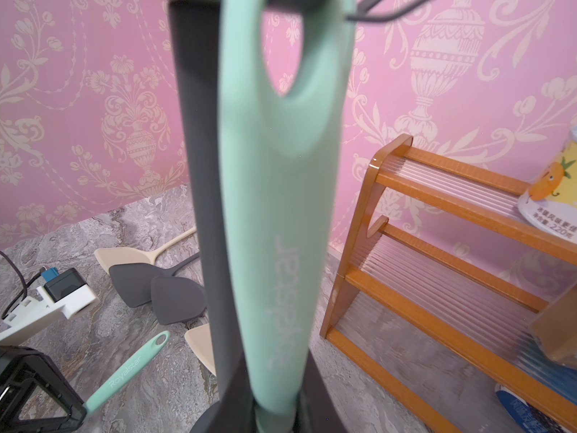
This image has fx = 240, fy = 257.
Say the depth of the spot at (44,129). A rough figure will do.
20 inches.
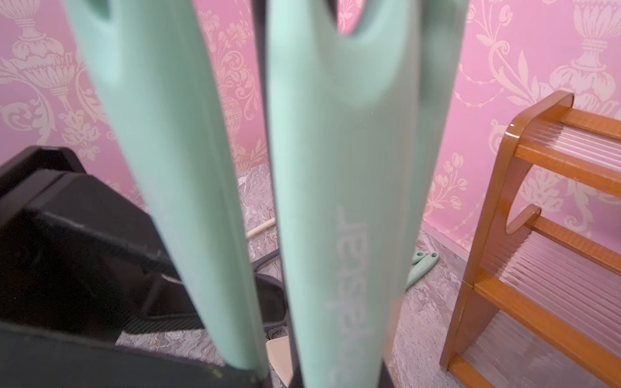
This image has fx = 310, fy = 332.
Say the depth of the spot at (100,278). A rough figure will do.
5 inches.
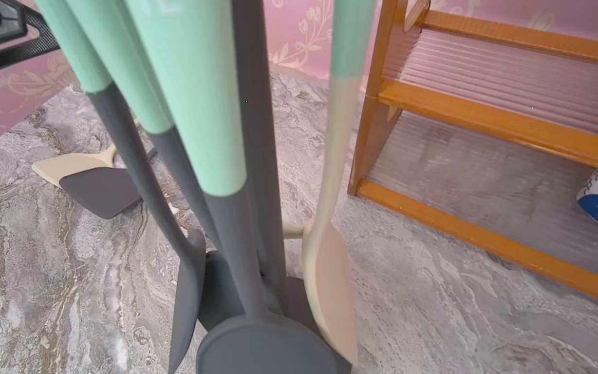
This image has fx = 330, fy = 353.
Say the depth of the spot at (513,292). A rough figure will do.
15 inches.
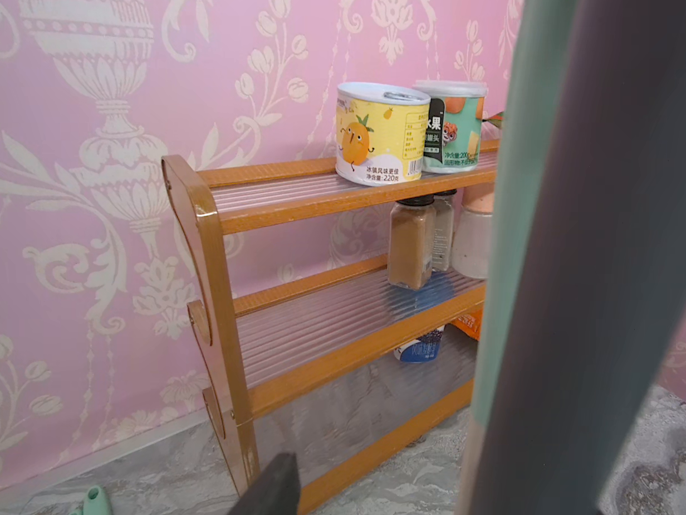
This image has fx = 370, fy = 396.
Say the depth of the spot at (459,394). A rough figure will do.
18 inches.
